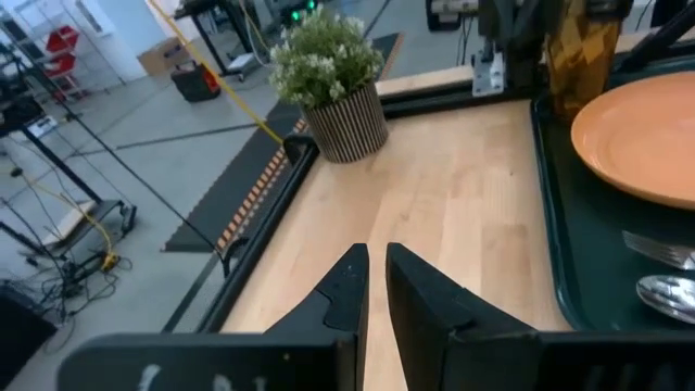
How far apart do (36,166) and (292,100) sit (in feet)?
14.695

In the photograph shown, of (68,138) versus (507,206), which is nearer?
(507,206)

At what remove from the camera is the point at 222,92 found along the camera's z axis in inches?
163.87

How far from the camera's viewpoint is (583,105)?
1.609 ft

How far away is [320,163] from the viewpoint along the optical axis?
0.644 m

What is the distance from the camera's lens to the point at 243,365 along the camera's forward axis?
0.035 metres

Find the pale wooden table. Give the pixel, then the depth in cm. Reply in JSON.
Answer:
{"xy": [456, 196], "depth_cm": 46.9}

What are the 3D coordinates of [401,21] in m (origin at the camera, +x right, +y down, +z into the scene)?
(0.561, -1.971, 3.867)

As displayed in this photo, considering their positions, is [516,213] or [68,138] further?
[68,138]

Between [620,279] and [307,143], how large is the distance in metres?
0.511

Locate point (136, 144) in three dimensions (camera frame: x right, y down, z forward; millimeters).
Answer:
(-2371, -603, 3860)

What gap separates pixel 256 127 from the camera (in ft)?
10.111

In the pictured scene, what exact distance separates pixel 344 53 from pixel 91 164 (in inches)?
166.26

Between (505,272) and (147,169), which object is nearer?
(505,272)

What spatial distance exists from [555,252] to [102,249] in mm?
2863

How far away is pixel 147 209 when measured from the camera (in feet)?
8.804

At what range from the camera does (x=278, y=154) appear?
2.544m

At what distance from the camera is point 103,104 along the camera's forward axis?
5490 mm
